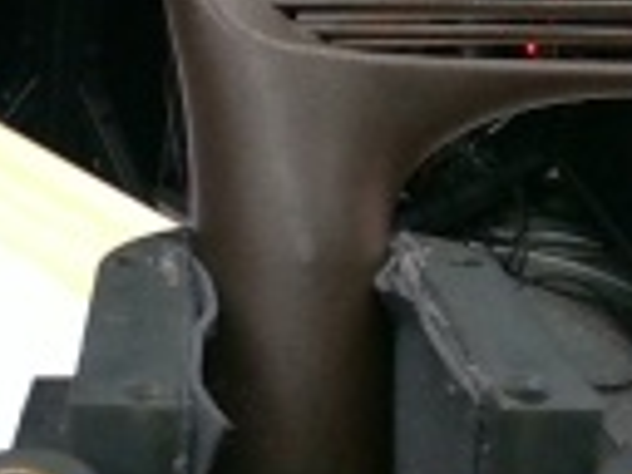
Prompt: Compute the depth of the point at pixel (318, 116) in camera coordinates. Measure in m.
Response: 0.08

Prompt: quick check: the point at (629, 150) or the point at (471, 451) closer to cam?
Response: point at (471, 451)

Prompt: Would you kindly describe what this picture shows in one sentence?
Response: Two worn grey gripper jaws are on either side of the stem of a dark brown object with long slots at the top, against a dark background with a bright patch on the left.

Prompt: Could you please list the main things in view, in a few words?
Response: Brown slotted object, two gripper jaws, small red light

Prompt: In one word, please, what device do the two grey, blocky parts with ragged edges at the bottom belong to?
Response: Gripper

